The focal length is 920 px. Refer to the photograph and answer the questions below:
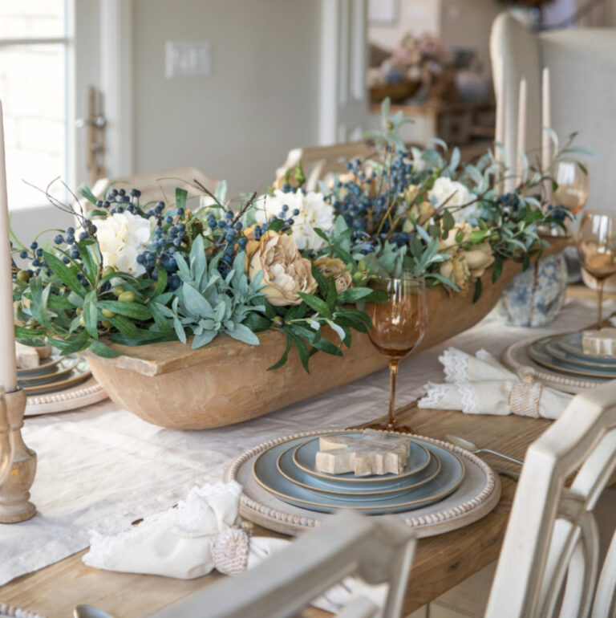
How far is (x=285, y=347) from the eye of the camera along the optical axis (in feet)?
3.73

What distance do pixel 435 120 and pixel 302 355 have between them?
16.9 ft

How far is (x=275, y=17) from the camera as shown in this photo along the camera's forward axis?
3.57m

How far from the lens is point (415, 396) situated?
53.1 inches

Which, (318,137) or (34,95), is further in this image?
(318,137)

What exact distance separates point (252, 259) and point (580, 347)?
0.63 m

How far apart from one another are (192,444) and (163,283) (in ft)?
0.72

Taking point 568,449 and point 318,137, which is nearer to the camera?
point 568,449

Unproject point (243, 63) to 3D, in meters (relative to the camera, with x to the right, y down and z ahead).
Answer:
(-0.24, -0.93, 3.47)

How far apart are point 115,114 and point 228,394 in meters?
2.08

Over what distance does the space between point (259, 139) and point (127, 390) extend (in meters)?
2.65

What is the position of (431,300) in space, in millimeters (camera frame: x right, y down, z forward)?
(187, -13, 1391)

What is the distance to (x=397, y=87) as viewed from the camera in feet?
19.9

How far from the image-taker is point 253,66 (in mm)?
3520

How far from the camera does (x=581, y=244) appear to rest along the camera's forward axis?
160cm

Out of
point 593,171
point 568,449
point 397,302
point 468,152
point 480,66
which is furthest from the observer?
point 480,66

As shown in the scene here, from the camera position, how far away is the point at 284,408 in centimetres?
128

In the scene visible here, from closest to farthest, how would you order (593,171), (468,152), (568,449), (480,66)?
(568,449) → (593,171) → (468,152) → (480,66)

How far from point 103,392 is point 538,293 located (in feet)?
2.81

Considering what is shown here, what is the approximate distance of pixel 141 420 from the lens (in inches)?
47.5

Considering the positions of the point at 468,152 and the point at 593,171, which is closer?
the point at 593,171

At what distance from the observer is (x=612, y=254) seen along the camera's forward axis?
5.16 ft

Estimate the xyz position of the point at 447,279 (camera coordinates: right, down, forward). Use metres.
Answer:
(0.21, -0.04, 1.37)
